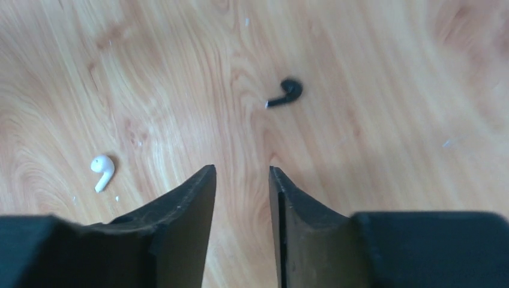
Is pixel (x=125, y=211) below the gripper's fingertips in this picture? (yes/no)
Yes.
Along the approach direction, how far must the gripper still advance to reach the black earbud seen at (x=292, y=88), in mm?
Moving straight along its axis, the tool tip reaches the level of the black earbud seen at (x=292, y=88) after 83 millimeters.
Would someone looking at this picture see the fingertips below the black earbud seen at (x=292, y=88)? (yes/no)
Yes.
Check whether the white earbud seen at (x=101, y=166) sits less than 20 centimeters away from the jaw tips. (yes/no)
yes
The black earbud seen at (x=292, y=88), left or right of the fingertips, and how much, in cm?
For the fingers to line up with the black earbud seen at (x=292, y=88), the hand should shift 3.8 centimeters to the right.
